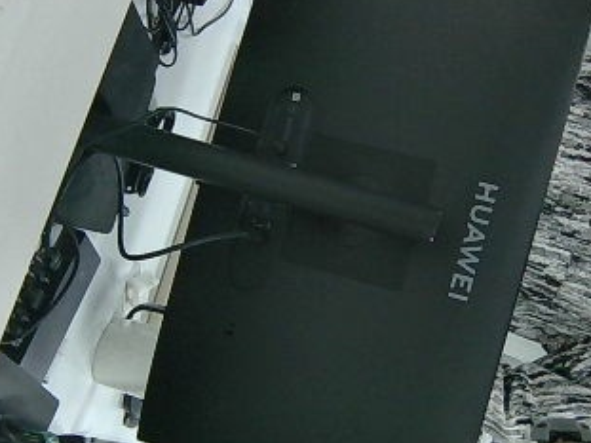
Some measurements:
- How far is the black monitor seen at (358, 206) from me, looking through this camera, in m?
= 0.723
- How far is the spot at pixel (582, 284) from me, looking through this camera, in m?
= 1.336
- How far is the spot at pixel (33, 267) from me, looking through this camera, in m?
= 0.771
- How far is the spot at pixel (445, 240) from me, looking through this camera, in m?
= 0.770
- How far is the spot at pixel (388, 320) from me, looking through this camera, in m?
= 0.776
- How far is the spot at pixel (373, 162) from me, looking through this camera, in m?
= 0.800
